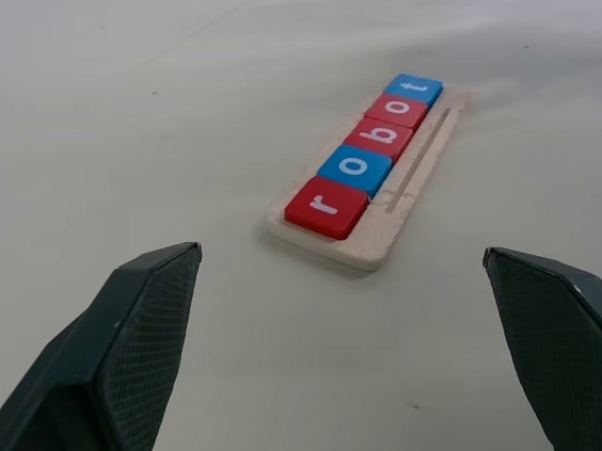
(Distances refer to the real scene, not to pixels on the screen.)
**Question:** How much is the distance from the spot at (175, 263) to the spot at (332, 127)?
**Answer:** 18 centimeters.

**Question:** How much is the distance from the spot at (453, 83) to the spot at (157, 97)?
**Answer:** 20 centimeters.

**Question:** How much is the distance from the spot at (343, 272) to the spot at (586, 285)?
**Answer:** 11 centimeters.

**Question:** Let me know the depth of the spot at (586, 285).
**Answer:** 7 centimeters.

**Question:** Give me the depth of the spot at (332, 127).
**Answer:** 25 centimeters.

**Question:** Please tell me the depth of the spot at (453, 83) as seen from the camera.
**Answer:** 28 centimeters.

**Question:** Guess how far the spot at (175, 263) is from the lens.
**Answer:** 8 centimeters.

